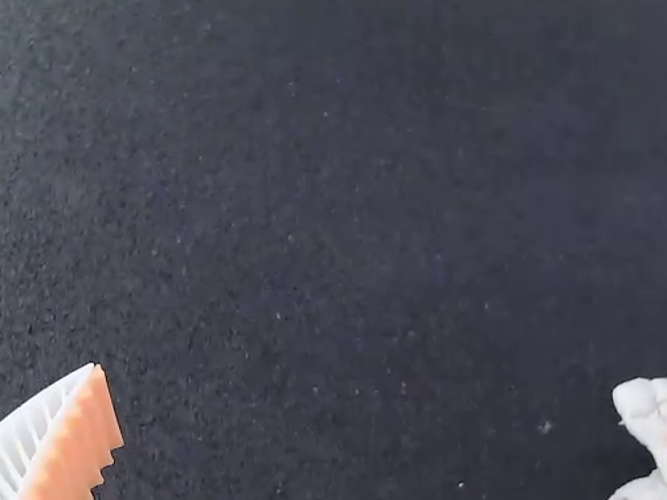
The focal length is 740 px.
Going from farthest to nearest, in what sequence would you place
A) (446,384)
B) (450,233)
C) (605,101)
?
(605,101)
(450,233)
(446,384)

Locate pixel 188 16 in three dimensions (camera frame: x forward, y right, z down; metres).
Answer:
(0.320, -0.070, -0.109)

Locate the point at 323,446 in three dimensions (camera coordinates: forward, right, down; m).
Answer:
(0.227, -0.004, 0.063)

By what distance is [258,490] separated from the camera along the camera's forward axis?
0.720 ft

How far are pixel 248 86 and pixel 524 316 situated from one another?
0.480 ft

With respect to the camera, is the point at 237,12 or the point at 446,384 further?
the point at 237,12

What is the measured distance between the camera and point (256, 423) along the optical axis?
0.230 meters

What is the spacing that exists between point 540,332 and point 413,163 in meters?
0.082

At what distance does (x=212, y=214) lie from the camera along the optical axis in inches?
10.52

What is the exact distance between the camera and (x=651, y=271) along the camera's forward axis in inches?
10.32

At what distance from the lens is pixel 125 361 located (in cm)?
23.8

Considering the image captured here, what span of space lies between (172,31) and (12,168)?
9.8 cm

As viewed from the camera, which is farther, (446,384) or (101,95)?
(101,95)

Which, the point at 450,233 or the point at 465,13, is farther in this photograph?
the point at 465,13

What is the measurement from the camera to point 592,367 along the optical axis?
24.3 cm

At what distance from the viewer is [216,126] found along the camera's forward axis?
287 millimetres

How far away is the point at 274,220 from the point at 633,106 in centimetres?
17.0

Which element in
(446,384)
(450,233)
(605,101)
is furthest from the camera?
(605,101)

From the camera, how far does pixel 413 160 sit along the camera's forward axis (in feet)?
0.926

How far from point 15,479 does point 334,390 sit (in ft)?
0.496

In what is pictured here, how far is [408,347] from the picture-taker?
9.63 inches

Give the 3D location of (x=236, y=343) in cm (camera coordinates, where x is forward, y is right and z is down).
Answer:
(24.3, -3.3, 3.1)

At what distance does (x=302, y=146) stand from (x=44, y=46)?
0.473 feet
